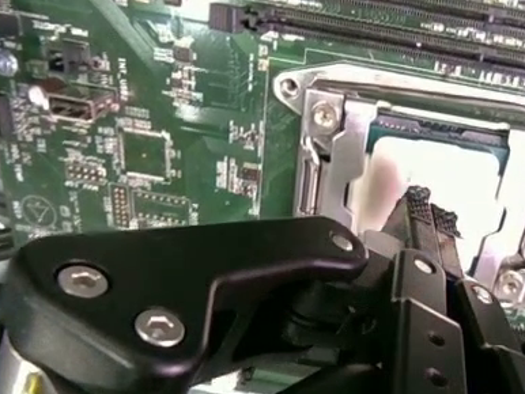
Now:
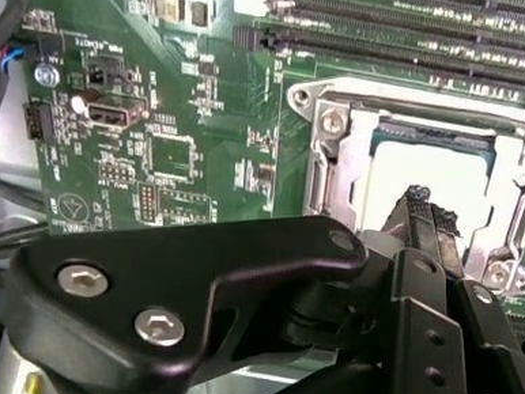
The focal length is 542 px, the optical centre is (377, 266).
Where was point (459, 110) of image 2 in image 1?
[467, 100]
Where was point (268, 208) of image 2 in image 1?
[254, 211]
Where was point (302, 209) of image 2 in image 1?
[292, 212]
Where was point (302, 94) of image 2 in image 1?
[291, 83]
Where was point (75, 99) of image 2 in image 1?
[33, 90]
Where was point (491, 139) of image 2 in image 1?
[504, 133]
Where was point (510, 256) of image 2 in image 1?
[524, 264]
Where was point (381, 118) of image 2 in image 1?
[379, 111]
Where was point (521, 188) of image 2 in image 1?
out of view
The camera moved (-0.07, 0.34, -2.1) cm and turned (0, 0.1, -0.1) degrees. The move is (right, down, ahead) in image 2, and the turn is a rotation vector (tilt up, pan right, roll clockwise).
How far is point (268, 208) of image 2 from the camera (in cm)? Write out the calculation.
Same point in image 1: (254, 211)
Lens distortion: small
Corrected for the turn = (254, 211) rotated by (0, -0.1, 0.1) degrees = (253, 211)
Disparity in x = 253 - 268 = -15 px
Pixels from centre = 253 - 377 = -124 px
Depth = (focal length * move right - pixels from centre * move ahead) / disparity = (542 * (-0.07) - (-124) * (-2.1)) / (-15) = (-37.94 - 260.4) / (-15) = -298.34 / (-15) = 19.9 cm
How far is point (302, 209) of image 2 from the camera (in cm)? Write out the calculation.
Same point in image 1: (292, 212)
Lens distortion: small
Corrected for the turn = (292, 212) rotated by (0, -0.1, 0.1) degrees = (291, 212)
Disparity in x = 291 - 302 = -11 px
Pixels from centre = 291 - 377 = -86 px
Depth = (focal length * move right - pixels from centre * move ahead) / disparity = (542 * (-0.07) - (-86) * (-2.1)) / (-11) = (-37.94 - 180.6) / (-11) = -218.54 / (-11) = 19.9 cm
